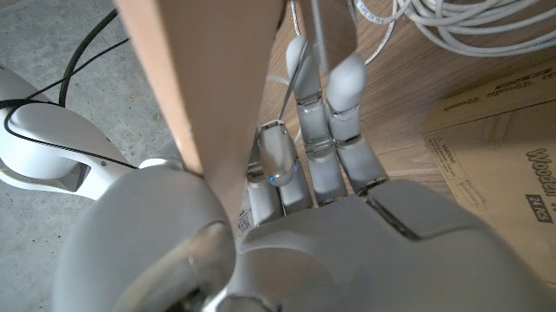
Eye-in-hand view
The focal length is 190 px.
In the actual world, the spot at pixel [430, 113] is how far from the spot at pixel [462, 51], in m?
~0.06 m

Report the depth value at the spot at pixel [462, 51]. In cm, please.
~20 cm

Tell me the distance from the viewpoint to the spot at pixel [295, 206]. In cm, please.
~10 cm

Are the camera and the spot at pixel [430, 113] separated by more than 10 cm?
Yes

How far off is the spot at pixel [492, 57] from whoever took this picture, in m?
~0.19 m

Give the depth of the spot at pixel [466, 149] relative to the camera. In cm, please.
~20 cm

